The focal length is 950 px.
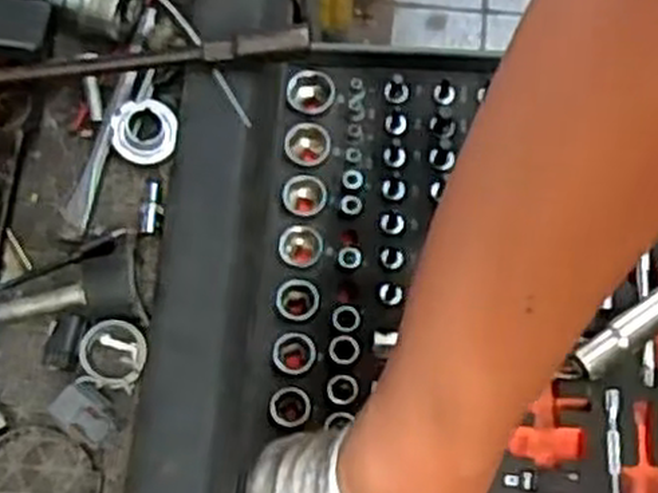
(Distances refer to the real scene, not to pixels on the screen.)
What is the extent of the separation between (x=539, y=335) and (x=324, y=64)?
346mm

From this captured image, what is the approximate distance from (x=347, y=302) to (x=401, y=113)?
0.137 metres

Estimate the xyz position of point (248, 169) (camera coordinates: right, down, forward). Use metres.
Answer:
(-0.037, -0.036, 0.446)

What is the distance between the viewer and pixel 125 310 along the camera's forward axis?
429mm

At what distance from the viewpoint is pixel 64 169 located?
1.553 feet

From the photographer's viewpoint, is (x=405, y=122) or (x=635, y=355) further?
(x=405, y=122)

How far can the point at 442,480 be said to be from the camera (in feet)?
1.275

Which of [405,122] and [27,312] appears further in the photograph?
[405,122]

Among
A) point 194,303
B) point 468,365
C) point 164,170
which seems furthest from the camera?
point 164,170

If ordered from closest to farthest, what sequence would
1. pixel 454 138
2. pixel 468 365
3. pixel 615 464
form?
pixel 468 365
pixel 615 464
pixel 454 138

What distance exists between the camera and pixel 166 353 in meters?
0.413

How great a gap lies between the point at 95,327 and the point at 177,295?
41 millimetres

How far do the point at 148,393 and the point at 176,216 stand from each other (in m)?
0.082

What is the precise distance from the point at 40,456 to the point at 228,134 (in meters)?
0.169

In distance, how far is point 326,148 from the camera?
632 mm

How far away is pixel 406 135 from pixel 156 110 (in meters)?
0.213

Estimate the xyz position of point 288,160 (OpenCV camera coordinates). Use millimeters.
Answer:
(-27, -57, 637)

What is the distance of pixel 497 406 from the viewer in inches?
14.52

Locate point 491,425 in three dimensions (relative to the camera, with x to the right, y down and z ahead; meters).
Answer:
(0.064, 0.071, 0.373)

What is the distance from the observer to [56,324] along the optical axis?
434mm

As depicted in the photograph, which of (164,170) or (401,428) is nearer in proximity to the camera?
(401,428)

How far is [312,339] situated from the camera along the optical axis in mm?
586

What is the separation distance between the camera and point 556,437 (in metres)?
0.570
